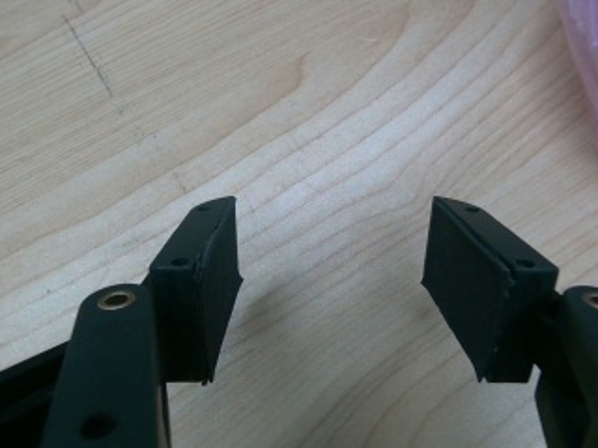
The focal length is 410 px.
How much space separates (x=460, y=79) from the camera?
0.15 m

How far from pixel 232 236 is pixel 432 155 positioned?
76 millimetres

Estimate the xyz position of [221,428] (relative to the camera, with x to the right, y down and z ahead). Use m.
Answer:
(-0.020, 0.054, 0.106)

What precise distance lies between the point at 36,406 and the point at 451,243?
8.2 centimetres

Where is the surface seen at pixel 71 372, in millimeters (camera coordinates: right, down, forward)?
(-30, 20, 54)

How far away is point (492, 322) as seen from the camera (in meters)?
0.07

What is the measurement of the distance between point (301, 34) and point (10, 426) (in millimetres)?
158

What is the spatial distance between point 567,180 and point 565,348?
8.5 centimetres

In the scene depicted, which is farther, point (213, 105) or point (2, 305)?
point (213, 105)

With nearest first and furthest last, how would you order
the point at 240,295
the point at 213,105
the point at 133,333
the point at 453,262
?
1. the point at 133,333
2. the point at 453,262
3. the point at 240,295
4. the point at 213,105

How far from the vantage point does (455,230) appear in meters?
0.09

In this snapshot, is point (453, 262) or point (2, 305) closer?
point (453, 262)

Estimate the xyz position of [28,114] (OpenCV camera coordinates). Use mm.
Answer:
(-106, -43, 159)

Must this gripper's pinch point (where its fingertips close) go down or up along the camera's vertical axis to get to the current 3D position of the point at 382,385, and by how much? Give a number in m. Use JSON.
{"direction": "down", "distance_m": 0.041}

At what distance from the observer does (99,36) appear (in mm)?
177

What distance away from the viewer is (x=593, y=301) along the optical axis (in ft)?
0.22

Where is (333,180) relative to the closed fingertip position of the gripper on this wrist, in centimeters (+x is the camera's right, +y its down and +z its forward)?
(0.1, -1.7, 2.4)

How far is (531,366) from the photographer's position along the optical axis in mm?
76

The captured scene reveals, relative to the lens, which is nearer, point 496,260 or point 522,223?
point 496,260

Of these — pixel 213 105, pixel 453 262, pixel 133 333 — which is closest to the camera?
pixel 133 333

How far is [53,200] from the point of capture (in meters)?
0.14

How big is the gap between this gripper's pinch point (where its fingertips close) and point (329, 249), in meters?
0.01

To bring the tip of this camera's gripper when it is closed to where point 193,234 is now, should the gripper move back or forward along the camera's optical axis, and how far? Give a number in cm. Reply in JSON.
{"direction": "back", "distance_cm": 2.7}

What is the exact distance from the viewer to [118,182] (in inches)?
5.58

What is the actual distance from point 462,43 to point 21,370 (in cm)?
17.1

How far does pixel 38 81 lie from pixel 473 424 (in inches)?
7.83

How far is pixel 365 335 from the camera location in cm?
11.3
